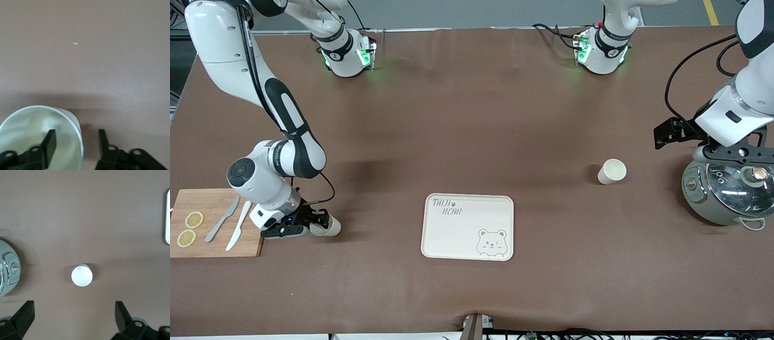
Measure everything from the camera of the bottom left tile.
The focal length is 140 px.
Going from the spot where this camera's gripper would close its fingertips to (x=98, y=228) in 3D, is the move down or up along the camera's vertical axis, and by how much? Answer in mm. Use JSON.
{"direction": "up", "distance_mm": 170}

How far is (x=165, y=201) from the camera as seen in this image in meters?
0.529

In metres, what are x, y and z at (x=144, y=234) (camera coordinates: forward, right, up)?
(0.551, 0.238, 0.083)

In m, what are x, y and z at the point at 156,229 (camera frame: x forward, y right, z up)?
(0.547, 0.282, 0.102)

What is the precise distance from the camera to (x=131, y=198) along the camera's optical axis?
53.1 centimetres

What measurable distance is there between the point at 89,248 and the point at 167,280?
0.360m

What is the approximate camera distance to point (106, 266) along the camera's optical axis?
57.7 cm

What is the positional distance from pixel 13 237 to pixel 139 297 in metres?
0.594

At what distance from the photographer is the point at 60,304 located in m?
0.610

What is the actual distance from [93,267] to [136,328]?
479mm

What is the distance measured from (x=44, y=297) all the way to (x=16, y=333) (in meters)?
0.554

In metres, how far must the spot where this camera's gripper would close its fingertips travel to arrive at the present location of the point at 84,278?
0.324

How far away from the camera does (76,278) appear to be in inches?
19.24

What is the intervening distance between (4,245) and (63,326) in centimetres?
43.5

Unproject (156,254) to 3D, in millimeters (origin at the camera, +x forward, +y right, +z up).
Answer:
(562, 293, 2)

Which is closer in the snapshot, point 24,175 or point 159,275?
point 24,175

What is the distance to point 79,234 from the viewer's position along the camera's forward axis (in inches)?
21.98

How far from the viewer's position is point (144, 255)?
1.852ft

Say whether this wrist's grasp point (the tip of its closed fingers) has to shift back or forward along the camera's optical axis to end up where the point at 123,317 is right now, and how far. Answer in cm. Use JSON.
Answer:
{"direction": "back", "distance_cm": 4.7}

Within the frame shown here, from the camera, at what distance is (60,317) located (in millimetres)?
620

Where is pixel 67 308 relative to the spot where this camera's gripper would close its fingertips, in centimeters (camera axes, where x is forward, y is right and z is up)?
(44.8, -6.5, -17.7)

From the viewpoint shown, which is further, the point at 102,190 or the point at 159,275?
the point at 159,275

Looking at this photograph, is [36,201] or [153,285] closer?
[36,201]

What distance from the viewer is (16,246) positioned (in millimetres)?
573

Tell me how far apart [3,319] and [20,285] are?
545 millimetres
